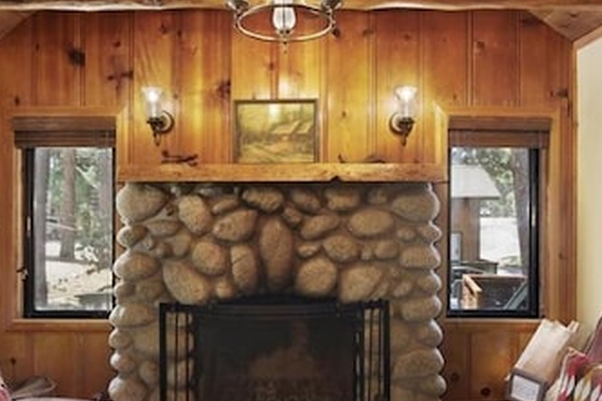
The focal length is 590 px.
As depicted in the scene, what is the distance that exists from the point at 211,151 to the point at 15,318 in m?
1.61

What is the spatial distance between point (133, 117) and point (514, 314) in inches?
106

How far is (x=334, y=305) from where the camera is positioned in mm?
3247

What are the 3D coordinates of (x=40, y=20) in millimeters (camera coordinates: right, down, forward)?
(-1603, -1100, 3630)

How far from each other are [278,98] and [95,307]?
1.75 meters

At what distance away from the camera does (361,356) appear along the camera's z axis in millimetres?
3313

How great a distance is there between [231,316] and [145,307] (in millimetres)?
527

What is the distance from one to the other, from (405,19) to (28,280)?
2.87 m

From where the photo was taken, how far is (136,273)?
10.9 ft

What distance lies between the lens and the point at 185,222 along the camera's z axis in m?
3.35

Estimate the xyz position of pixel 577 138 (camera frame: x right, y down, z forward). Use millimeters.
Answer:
(1717, -379, 3694)

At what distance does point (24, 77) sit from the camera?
3.63 meters

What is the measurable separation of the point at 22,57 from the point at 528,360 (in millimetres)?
3523

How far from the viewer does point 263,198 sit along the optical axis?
3383mm

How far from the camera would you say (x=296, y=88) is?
11.8 ft

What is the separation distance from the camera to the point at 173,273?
3296mm

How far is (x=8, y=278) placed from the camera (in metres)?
3.59

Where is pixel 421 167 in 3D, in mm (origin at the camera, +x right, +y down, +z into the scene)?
(692, -184, 3402)
